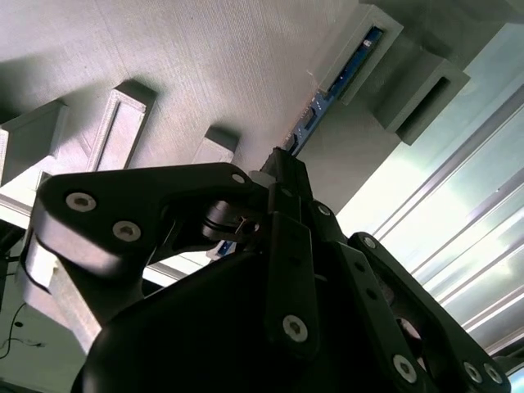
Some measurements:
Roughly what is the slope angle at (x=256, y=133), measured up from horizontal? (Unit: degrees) approx. 0°
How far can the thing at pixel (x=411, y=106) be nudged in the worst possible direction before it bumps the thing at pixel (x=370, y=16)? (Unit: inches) approx. 0.8 inches
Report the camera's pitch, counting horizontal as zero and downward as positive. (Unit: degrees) approx. 57°
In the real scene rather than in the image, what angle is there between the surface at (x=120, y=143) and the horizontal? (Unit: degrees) approx. 3°
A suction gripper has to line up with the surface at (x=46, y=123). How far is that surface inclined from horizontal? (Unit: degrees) approx. 87°
